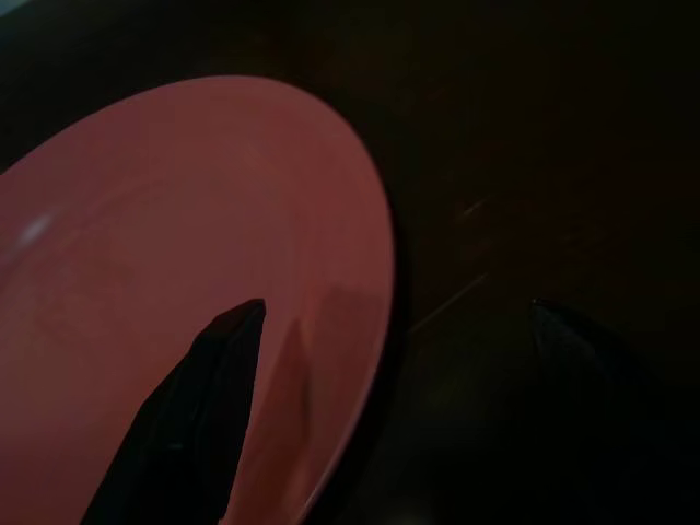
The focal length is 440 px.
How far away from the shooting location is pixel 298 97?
165 mm

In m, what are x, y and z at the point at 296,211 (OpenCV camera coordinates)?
(-0.017, -0.016, 0.151)

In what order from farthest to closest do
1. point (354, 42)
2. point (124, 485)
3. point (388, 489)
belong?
point (354, 42) → point (388, 489) → point (124, 485)

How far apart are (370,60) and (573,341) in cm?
15.6

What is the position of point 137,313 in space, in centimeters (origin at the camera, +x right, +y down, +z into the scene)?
(-7.6, 2.0, 16.0)

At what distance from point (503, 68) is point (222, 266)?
12.9cm

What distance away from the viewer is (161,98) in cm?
19.7

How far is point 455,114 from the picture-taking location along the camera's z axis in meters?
0.165

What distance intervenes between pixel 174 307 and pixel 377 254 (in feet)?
0.258

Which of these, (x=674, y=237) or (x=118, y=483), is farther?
(x=674, y=237)

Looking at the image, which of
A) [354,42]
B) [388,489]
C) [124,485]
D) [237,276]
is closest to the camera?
[124,485]

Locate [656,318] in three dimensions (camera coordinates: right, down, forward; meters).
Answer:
(0.077, 0.015, 0.110)

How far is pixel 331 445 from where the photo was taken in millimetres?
103

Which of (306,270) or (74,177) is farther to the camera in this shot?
(74,177)

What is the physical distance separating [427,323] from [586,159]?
2.87 inches

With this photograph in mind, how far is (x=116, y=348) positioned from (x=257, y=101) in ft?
0.346

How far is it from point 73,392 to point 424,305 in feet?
0.399

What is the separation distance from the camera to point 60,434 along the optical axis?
143 millimetres

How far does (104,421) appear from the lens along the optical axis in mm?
140

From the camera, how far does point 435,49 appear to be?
187 millimetres

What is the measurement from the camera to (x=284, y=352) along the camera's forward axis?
0.128m

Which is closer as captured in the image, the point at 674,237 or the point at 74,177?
the point at 674,237

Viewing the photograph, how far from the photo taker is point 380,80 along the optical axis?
0.617 ft
